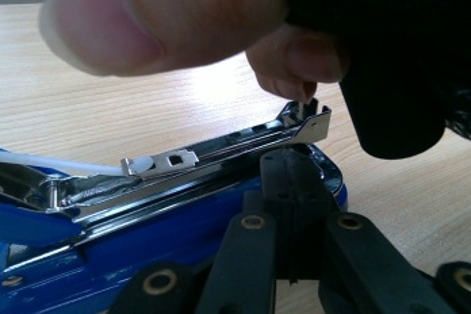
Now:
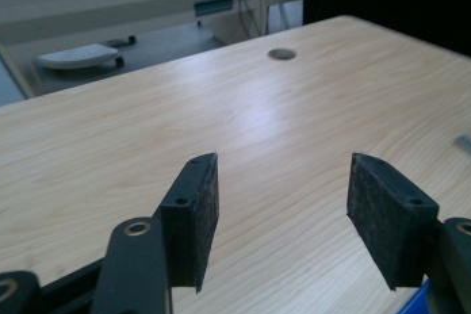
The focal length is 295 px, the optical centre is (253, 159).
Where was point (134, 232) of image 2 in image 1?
on the gripper
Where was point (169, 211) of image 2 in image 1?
on the gripper
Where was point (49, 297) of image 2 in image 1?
on the gripper
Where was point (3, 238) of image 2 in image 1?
out of view
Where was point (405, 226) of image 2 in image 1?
on the gripper
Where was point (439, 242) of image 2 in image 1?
on the gripper
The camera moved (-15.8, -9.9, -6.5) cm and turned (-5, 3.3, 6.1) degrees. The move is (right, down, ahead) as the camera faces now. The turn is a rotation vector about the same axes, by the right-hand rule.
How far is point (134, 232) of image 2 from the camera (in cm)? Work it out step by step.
Match in image 1: it moves with the camera, so can't triangulate
Depth by eye ≈ 6.7 cm
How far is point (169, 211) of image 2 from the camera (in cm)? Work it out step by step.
Match in image 1: it moves with the camera, so can't triangulate
Depth by eye ≈ 7.1 cm
